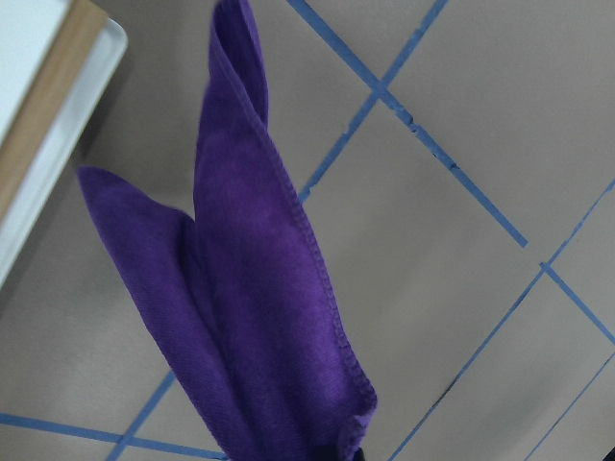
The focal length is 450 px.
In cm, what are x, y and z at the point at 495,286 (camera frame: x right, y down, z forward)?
(24.1, 6.9, 57.4)

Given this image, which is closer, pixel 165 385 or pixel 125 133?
pixel 125 133

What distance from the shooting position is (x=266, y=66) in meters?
0.33

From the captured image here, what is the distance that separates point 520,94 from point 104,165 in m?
0.42

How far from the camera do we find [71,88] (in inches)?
10.44

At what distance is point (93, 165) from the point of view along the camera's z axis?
0.967 ft

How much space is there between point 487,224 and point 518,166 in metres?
0.07

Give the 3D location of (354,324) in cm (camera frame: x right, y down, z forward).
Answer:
(4.8, 9.6, 47.0)

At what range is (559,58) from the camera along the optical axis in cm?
49.5

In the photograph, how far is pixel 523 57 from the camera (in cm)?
46.5

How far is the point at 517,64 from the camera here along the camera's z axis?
1.526ft

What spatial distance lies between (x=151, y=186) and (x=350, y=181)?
17.5 cm

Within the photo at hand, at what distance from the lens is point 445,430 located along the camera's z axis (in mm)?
626

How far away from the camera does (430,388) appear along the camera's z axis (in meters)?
0.58

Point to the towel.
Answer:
(251, 307)

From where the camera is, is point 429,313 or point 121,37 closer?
point 121,37

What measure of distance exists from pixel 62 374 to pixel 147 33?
25.0 cm

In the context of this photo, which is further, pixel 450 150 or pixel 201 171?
pixel 450 150
